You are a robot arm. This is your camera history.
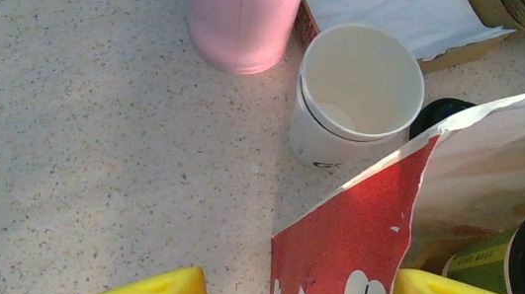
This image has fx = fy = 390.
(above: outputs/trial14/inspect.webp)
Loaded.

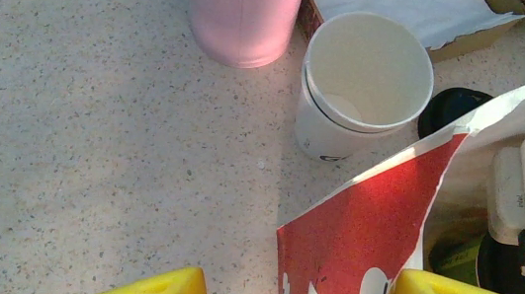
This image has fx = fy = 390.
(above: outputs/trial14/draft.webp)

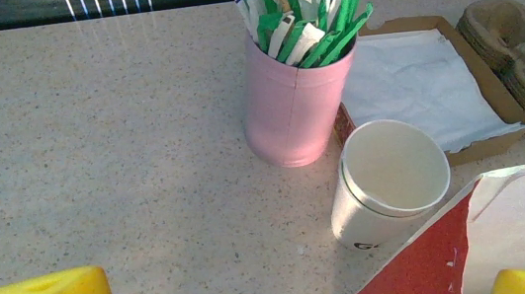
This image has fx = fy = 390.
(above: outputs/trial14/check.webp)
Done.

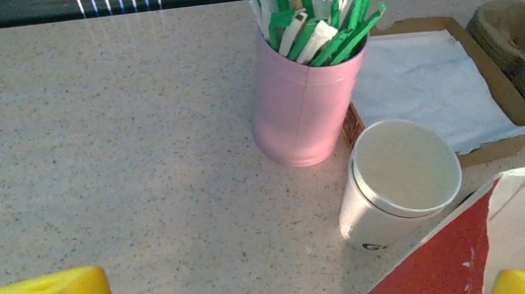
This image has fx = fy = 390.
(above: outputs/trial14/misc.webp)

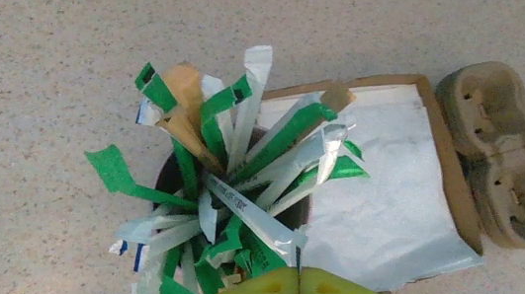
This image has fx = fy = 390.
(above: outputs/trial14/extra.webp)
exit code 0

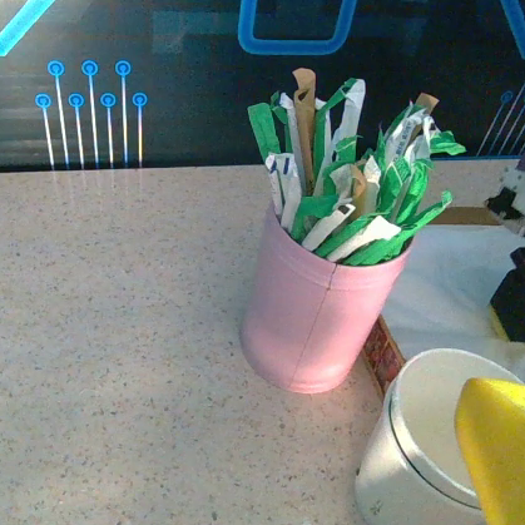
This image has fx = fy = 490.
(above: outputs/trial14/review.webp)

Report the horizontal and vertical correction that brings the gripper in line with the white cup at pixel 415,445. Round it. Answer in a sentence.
Before approaching the white cup at pixel 415,445, the arm must first move 4 in right and 6 in down.
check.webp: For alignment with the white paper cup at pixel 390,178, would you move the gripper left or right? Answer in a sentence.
Relative to my fingers, the white paper cup at pixel 390,178 is on my right.
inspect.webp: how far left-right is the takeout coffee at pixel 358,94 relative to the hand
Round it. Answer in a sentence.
Taken left-right from the claw, the takeout coffee at pixel 358,94 is located 2 in right.
